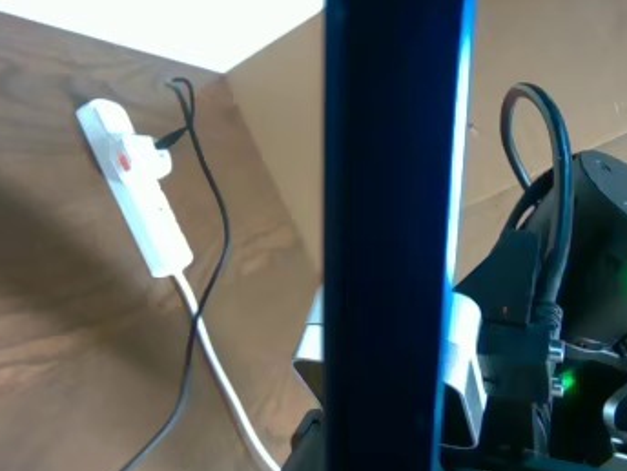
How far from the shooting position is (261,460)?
69.2cm

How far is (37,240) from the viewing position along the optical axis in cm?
54.4

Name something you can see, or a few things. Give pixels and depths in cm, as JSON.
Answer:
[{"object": "cardboard wall", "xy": [624, 75], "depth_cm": 86.1}]

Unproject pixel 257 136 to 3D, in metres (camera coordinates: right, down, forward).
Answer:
(-0.100, -0.181, 1.105)

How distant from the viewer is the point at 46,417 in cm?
47.0

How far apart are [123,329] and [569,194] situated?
0.498 m

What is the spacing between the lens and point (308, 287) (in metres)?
1.041

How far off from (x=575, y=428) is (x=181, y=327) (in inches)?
19.94

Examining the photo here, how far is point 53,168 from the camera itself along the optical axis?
0.605 metres

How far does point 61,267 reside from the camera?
55.3 centimetres

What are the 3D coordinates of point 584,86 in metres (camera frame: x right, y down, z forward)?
(0.414, -0.227, 0.885)

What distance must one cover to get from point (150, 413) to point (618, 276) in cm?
48.1

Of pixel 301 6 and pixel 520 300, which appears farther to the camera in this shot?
pixel 301 6

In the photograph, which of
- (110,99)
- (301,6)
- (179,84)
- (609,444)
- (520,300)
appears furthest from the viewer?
(301,6)

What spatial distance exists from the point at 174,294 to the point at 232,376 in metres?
0.123

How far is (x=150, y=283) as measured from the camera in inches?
25.89

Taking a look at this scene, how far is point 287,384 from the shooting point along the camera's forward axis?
0.825 meters

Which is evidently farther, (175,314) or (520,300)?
(175,314)
